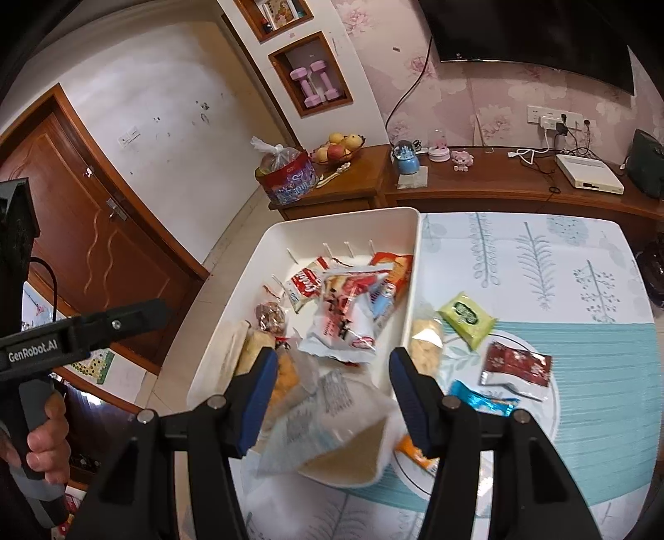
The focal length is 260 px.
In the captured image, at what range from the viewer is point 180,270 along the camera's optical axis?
179.5cm

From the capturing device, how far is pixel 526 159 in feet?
2.611

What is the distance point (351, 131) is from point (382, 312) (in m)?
1.092

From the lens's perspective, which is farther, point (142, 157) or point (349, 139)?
point (142, 157)

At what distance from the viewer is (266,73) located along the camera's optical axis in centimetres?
85.8

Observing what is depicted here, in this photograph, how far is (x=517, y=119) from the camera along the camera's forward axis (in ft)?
2.467

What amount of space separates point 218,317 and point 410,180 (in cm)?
134.8

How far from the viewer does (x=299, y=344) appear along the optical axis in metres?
0.301

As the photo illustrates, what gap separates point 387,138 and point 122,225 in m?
1.797

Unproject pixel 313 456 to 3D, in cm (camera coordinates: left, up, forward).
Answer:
(1.5, -12.8, 15.9)

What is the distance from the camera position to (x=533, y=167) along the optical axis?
2.485 ft

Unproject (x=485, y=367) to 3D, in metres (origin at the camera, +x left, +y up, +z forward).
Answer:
(-0.166, -0.088, 0.229)

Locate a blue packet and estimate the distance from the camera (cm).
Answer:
(482, 401), 20.6 cm

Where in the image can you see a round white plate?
(554,416)

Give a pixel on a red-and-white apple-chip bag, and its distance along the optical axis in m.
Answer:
[345, 316], 0.239 m

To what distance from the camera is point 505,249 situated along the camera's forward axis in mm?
307

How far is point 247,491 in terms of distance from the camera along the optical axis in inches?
9.40

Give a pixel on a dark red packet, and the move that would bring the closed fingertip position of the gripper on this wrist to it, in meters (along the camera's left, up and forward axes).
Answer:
(517,368), offset (-0.194, -0.050, 0.077)

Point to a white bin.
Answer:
(233, 328)

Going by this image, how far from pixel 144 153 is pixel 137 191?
0.295m

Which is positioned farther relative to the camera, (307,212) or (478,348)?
(307,212)

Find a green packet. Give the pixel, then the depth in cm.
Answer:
[467,318], 26.3 cm
